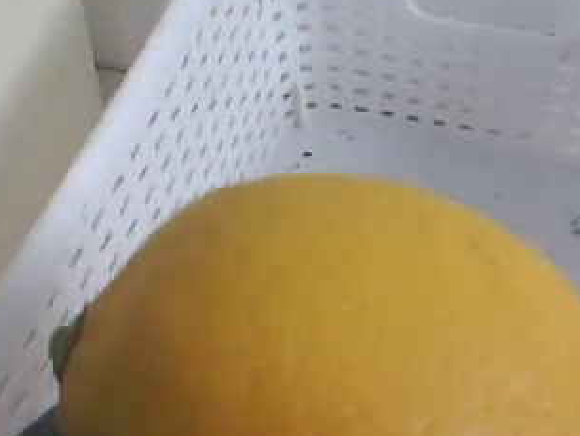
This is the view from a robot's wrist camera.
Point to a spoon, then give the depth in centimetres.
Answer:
I can't find the spoon in this picture.
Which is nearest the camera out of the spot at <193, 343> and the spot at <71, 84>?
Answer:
the spot at <193, 343>
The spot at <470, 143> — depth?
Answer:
30.2 centimeters
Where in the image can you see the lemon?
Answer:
<343, 400>
